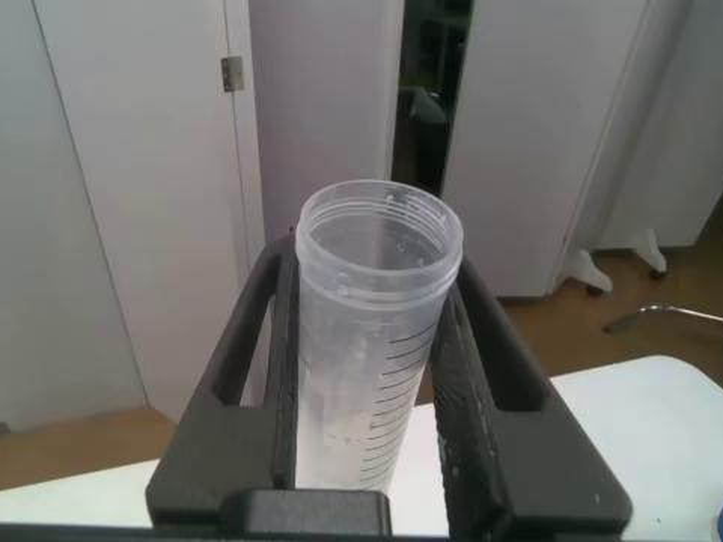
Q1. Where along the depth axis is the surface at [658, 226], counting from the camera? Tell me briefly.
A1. Along the camera's viewing axis, the surface at [658, 226] is 188.6 cm out.

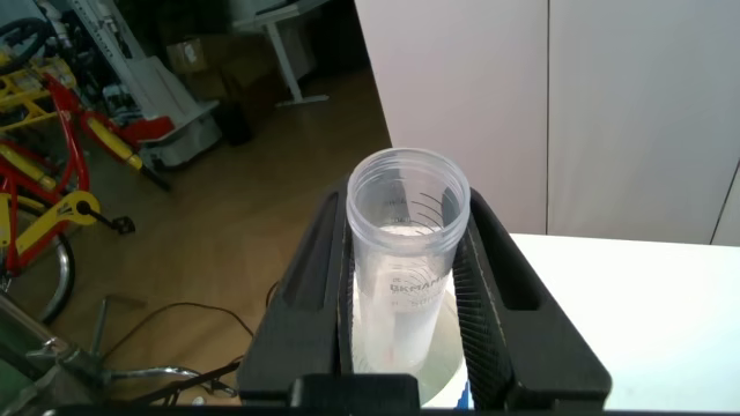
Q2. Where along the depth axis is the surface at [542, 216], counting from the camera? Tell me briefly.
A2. Along the camera's viewing axis, the surface at [542, 216] is 110.7 cm out.

